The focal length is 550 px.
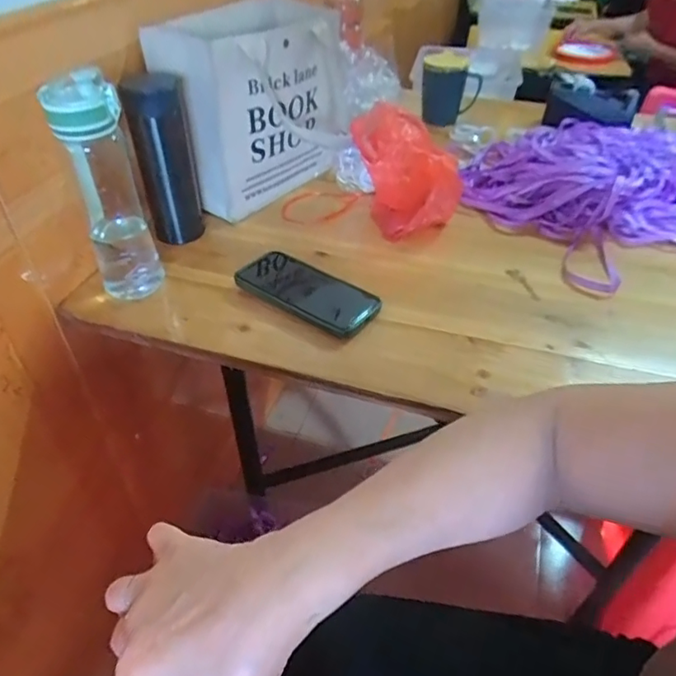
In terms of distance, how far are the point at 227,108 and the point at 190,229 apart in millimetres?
160

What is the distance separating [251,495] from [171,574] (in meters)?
0.847

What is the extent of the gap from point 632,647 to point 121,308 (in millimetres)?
613

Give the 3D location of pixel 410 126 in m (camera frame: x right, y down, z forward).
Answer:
(0.089, -0.262, 0.676)

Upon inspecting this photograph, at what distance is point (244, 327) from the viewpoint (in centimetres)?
59.9

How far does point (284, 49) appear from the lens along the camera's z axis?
2.264 feet

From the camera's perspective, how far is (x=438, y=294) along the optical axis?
63.8cm

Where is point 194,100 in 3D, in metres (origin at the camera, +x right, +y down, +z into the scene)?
(-0.176, -0.293, 0.673)

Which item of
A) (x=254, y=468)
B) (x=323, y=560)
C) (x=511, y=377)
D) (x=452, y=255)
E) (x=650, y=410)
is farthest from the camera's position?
(x=254, y=468)

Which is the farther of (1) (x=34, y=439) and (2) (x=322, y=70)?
(2) (x=322, y=70)

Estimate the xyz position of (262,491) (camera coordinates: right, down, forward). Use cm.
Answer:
(-15.7, 32.0, 113.7)

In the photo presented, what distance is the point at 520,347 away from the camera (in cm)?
56.7

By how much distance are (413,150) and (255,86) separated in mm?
211

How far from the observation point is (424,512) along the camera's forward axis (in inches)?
12.55

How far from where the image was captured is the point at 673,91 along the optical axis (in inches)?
74.71

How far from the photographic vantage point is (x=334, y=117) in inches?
30.77

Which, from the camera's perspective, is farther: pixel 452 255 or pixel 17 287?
pixel 452 255

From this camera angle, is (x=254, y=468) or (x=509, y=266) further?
(x=254, y=468)

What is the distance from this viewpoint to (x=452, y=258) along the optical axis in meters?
0.700

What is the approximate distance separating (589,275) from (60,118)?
1.978ft

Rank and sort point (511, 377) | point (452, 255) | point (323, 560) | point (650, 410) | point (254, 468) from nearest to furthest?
point (323, 560)
point (650, 410)
point (511, 377)
point (452, 255)
point (254, 468)

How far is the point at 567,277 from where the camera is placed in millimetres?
662

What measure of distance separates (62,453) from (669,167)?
0.891 m
